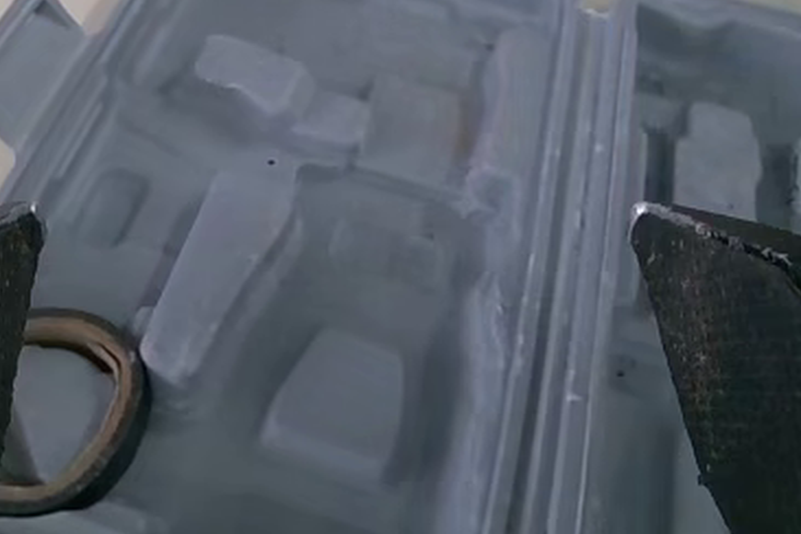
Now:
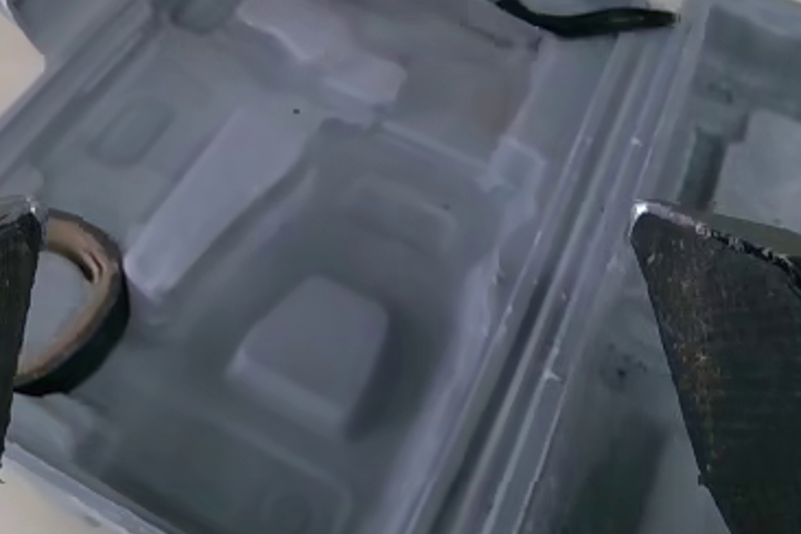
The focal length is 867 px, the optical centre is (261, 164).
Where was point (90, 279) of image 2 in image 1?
[109, 373]
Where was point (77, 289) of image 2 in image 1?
[97, 385]
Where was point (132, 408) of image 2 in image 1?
[177, 498]
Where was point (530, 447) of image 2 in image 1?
[567, 470]
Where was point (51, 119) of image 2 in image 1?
hidden
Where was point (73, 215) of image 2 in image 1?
[76, 310]
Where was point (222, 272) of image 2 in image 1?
[235, 342]
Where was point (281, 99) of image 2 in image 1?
[254, 152]
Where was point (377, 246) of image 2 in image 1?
[376, 289]
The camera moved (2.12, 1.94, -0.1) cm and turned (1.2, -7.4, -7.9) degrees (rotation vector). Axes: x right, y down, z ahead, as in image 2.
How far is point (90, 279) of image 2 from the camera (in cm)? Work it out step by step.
Match in image 1: (109, 373)
Lens distortion: small
Corrected for the turn = (109, 373) rotated by (-1.2, 7.4, 7.9) degrees = (194, 374)
Parallax in x = 194 - 90 = 104 px
Pixels from centre = 194 - 261 = -67 px
Depth = (focal length * move right - pixels from centre * move ahead) / parallax = (867 * 2.12 - (-67) * (-0.1)) / 104 = (1838.04 - 6.7) / 104 = 1831.34 / 104 = 17.6 cm
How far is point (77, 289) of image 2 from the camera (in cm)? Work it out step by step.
Match in image 1: (97, 385)
Lens distortion: small
Corrected for the turn = (97, 385) rotated by (-1.2, 7.4, 7.9) degrees = (180, 383)
Parallax in x = 180 - 77 = 103 px
Pixels from centre = 180 - 261 = -81 px
Depth = (focal length * move right - pixels from centre * move ahead) / parallax = (867 * 2.12 - (-81) * (-0.1)) / 103 = (1838.04 - 8.1) / 103 = 1829.94 / 103 = 17.8 cm
